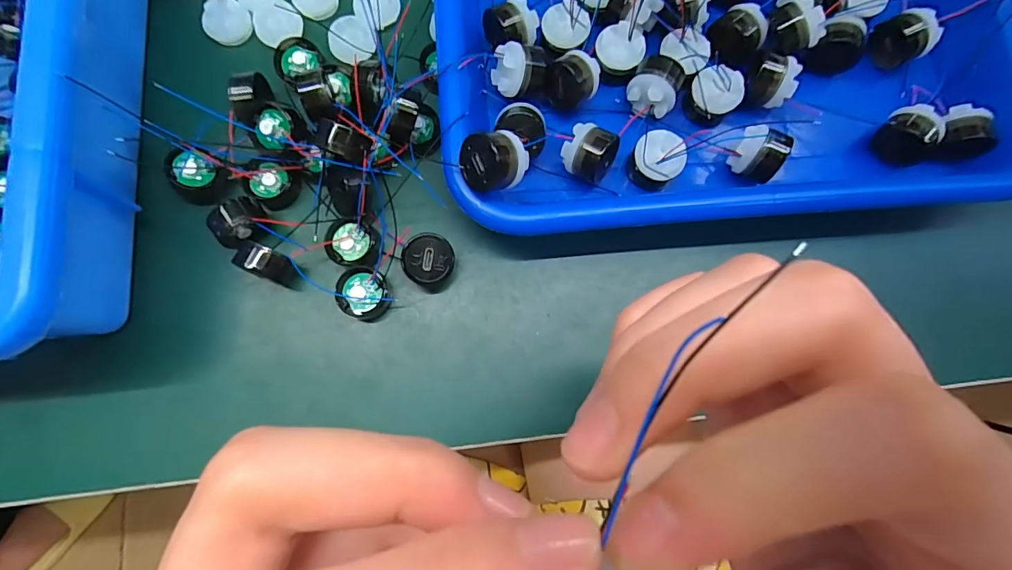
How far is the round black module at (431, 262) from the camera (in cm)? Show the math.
Opposite edges: (429, 232), (429, 292)
True span ≈ 2.5 cm
Span in pixels = 292 − 232 = 60 px
Focal length ≈ 480 px
Distance = focal length × true span ÷ span in pixels = 480 × 2.5 ÷ 60 = 20.0 cm
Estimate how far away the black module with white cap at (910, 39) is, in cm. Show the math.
Opposite edges: (869, 54), (939, 22)
True span ≈ 3.5 cm
Span in pixels = √((939 − 869)² + (54 − 22)²) = 77 px
Distance = focal length × true span ÷ span in pixels = 480 × 3.5 ÷ 77 = 21.8 cm
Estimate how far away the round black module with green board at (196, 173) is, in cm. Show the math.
Opposite edges: (165, 158), (223, 195)
True span ≈ 2.9 cm
Span in pixels = √((223 − 165)² + (195 − 158)²) = 69 px
Distance = focal length × true span ÷ span in pixels = 480 × 2.9 ÷ 69 = 20.2 cm
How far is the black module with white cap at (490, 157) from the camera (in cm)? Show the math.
Opposite edges: (459, 161), (529, 161)
True span ≈ 2.6 cm
Span in pixels = 529 − 459 = 70 px
Distance = focal length × true span ÷ span in pixels = 480 × 2.6 ÷ 70 = 17.8 cm
